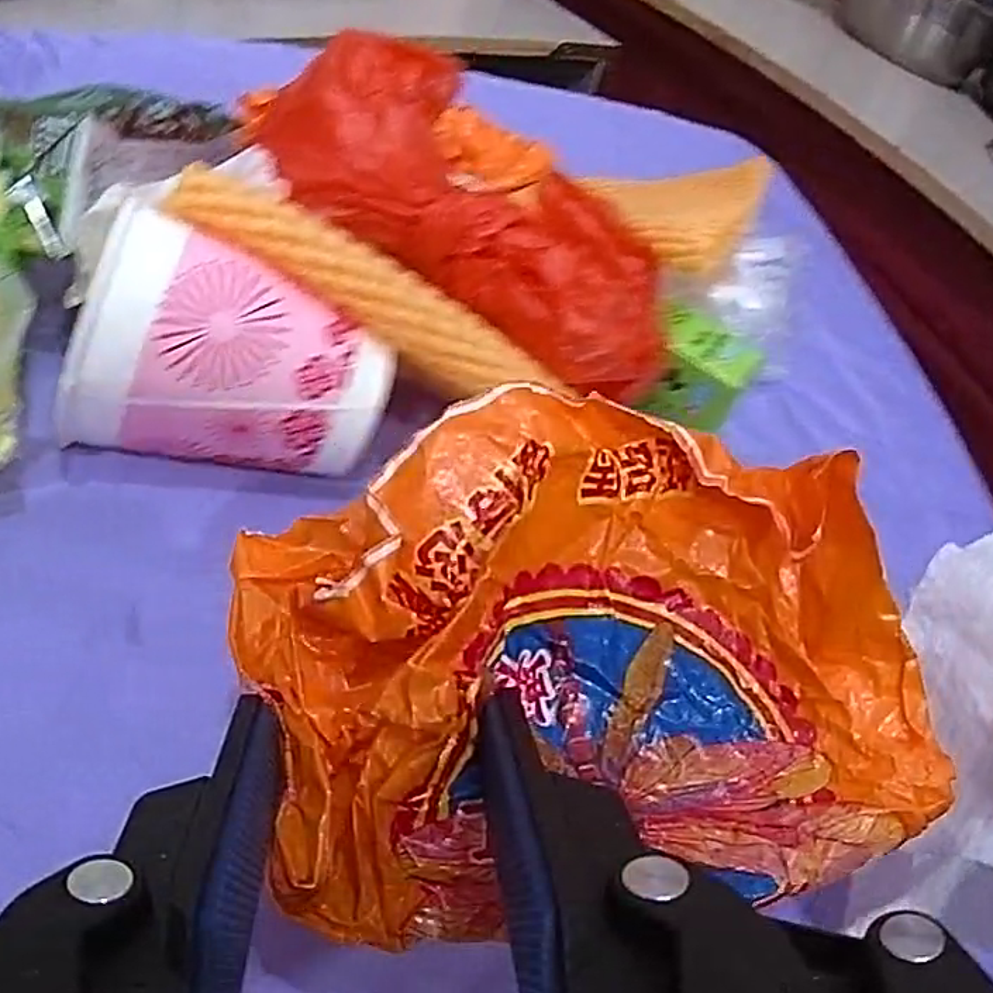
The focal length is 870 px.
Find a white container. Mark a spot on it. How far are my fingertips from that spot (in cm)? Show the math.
Where the fingertips would meet: pixel (373, 716), depth ≈ 13.1 cm
White container: pixel (196, 354), depth ≈ 21.8 cm
Forward = object depth − fingertip depth = 21.8 − 13.1 = 8.7 cm
Right of the fingertips ≈ -4.6 cm
Down from the fingertips ≈ -7.0 cm
Total distance = √(forward² + right² + down²) = √(8.7² + (-4.6)² + (-7.0)²) = 12.1 cm
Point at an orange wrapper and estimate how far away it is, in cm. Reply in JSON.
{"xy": [689, 621], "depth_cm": 13.7}
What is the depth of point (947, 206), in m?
0.49
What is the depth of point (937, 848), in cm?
14.9
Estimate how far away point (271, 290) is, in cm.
22.5
